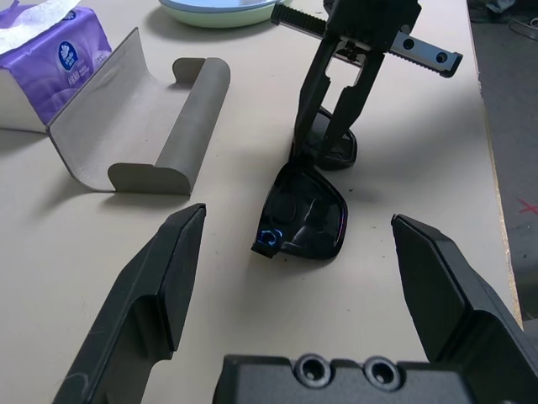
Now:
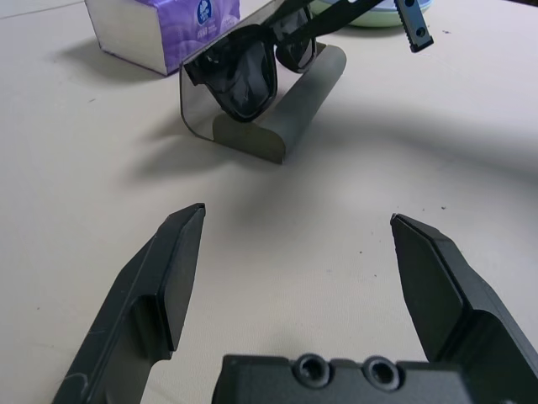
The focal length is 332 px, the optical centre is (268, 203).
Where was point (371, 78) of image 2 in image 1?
[260, 80]
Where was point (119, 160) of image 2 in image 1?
[16, 243]
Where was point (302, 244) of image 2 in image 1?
[228, 272]
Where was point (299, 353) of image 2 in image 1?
hidden
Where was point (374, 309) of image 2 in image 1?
[310, 313]
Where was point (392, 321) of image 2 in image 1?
[328, 319]
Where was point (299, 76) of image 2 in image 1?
[189, 96]
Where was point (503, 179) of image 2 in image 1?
[397, 147]
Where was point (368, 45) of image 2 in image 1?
[250, 47]
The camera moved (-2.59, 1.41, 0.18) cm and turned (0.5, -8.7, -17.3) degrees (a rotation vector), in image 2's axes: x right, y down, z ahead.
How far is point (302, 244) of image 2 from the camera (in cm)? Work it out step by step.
Same point in image 1: (228, 272)
Lens distortion: small
Without the rotation = (228, 272) rotated by (-0.5, 8.7, 17.3) degrees = (259, 267)
Disparity in x = 259 - 302 = -43 px
Pixels from centre = 259 - 268 = -9 px
Depth = (focal length * move right - pixels from centre * move ahead) / disparity = (332 * (-2.59) - (-9) * 0.18) / (-43) = (-859.88 - (-1.62)) / (-43) = -858.26 / (-43) = 20.0 cm
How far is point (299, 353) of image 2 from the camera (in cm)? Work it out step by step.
Same point in image 1: hidden, so can't triangulate
Depth by eye: about 15.9 cm
